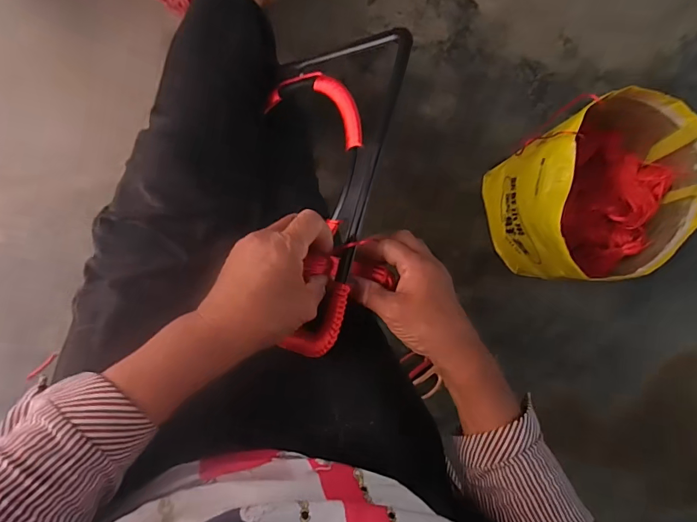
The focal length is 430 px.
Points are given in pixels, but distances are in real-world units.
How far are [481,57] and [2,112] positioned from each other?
804mm

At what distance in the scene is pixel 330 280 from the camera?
38.2cm

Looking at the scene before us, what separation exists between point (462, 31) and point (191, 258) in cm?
67.6

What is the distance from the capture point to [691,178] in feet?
1.915

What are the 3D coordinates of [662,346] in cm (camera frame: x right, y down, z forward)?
(64.8, 17.6, 82.8)

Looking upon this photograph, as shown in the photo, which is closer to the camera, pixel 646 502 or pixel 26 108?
pixel 26 108

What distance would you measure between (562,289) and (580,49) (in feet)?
1.497

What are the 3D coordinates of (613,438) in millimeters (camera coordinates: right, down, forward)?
(598, 400, 902)

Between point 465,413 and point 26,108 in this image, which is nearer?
point 465,413

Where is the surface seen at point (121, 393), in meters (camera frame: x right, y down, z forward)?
(-0.146, 0.087, 0.288)

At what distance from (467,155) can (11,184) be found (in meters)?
0.755

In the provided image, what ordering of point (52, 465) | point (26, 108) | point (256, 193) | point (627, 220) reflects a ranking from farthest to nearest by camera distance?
point (26, 108), point (627, 220), point (256, 193), point (52, 465)

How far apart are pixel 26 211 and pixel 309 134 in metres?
0.476

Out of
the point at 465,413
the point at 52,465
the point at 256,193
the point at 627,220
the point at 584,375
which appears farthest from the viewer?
the point at 584,375

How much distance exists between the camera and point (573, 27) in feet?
2.609

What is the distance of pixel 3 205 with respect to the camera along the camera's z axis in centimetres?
72.7

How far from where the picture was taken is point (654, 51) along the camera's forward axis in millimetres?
804

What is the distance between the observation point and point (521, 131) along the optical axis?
783 millimetres

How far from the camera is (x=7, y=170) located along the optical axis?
72.2 cm

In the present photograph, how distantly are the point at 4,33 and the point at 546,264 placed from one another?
36.07 inches

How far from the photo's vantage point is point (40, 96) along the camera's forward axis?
0.729 metres

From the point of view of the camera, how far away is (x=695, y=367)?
2.515 ft

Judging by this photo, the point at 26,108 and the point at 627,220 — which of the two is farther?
the point at 26,108
